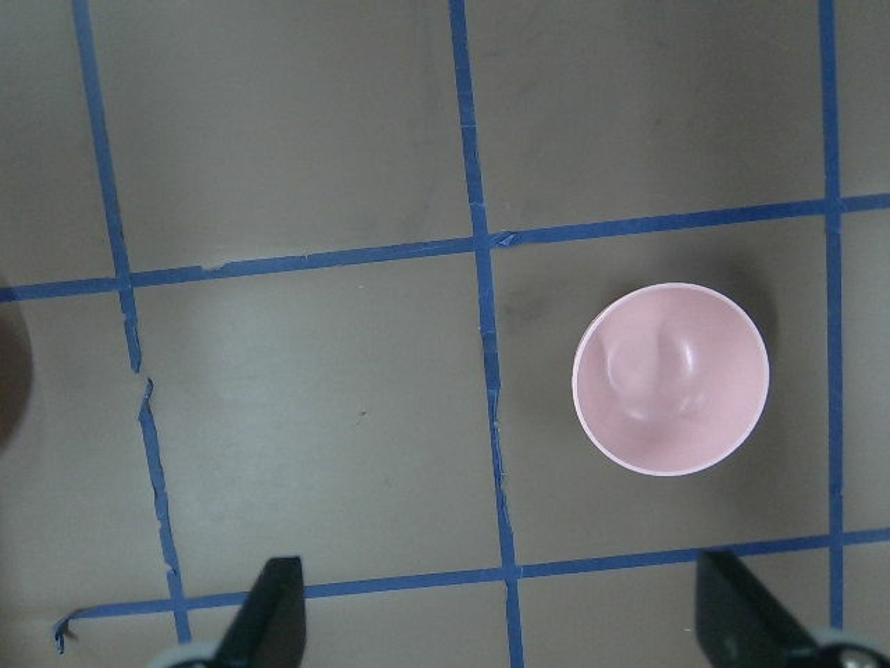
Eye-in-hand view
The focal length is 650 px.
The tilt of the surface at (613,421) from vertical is 27°.
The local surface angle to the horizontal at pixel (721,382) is 63°.
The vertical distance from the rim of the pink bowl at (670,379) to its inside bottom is 2.1 inches.
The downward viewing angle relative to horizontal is 82°.
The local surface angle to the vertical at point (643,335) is 83°.
